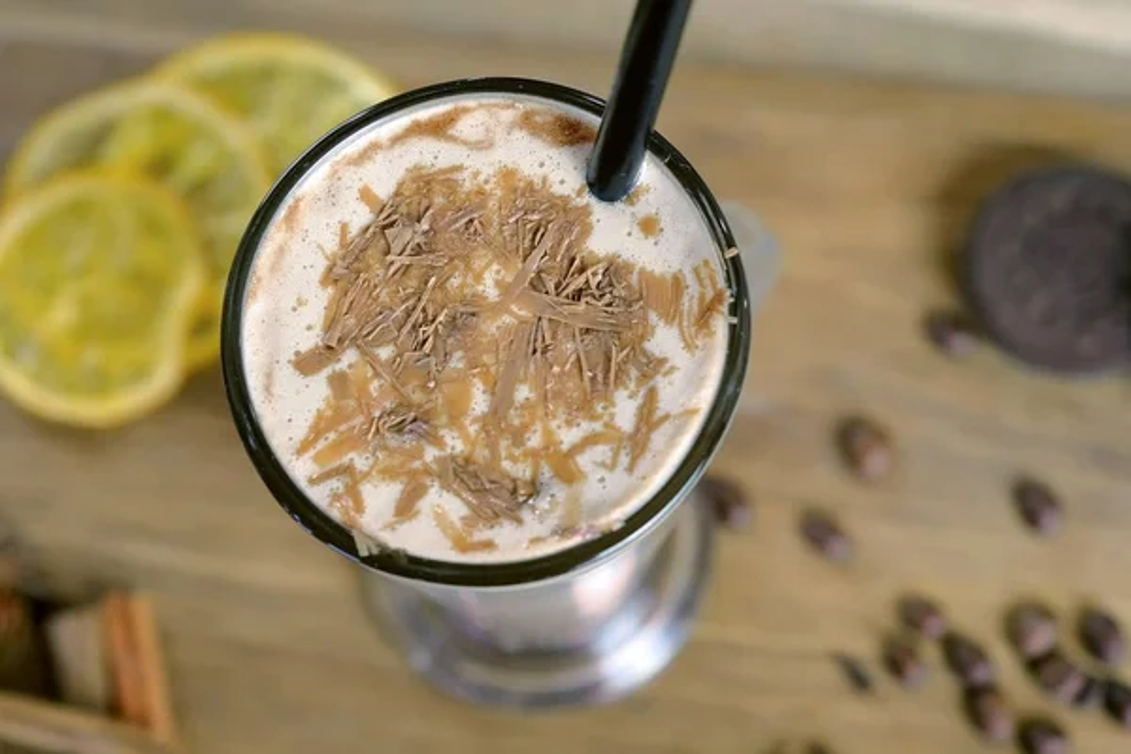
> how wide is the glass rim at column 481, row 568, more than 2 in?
Yes.
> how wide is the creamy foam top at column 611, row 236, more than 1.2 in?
Yes.
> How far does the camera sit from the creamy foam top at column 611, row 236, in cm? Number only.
26.9
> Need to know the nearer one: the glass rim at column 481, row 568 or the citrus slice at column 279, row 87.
glass rim
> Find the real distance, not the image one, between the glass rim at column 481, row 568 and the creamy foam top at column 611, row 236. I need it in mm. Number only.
54
